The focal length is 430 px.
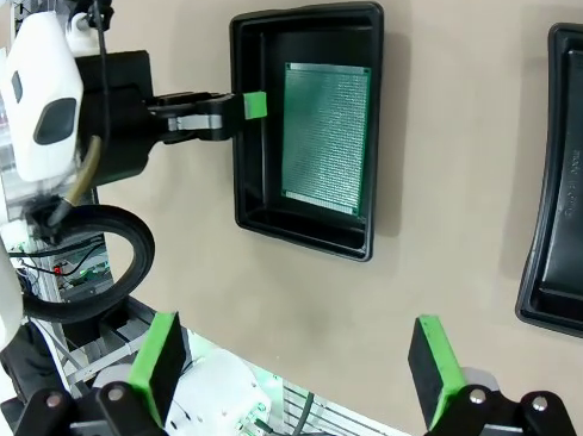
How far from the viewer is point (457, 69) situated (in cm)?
26.5

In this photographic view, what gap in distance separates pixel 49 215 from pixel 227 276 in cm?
27.0

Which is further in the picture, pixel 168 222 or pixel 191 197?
pixel 168 222

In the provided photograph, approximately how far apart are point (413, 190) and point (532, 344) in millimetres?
154

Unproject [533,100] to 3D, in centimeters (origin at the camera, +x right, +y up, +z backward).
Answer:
(15.7, 7.5, -24.0)

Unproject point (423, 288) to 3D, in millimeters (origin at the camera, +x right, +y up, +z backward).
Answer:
(106, -57, -330)

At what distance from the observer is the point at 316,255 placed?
1.270ft

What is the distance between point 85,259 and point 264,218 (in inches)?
76.14

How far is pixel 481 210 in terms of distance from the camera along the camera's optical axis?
0.932 ft

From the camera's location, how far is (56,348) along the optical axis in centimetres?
149.1

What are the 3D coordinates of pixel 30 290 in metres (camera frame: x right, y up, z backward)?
(-1.074, -0.303, -1.521)

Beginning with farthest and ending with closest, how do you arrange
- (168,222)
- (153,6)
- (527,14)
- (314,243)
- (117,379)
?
(168,222) > (153,6) > (314,243) > (527,14) > (117,379)

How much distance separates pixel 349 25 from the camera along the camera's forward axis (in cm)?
29.4

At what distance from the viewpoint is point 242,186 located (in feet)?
1.237

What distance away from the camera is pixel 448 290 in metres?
0.316

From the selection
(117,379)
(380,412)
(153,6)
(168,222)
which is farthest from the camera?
(168,222)

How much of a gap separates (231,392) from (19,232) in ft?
3.815

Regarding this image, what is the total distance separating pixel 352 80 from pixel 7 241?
1.502 metres

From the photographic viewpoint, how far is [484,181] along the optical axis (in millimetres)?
276

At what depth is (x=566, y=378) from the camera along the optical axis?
0.881 feet

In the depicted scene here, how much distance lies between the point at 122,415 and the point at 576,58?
0.947 ft

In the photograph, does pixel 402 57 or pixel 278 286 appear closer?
pixel 402 57

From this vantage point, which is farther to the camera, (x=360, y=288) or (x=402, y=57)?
(x=360, y=288)
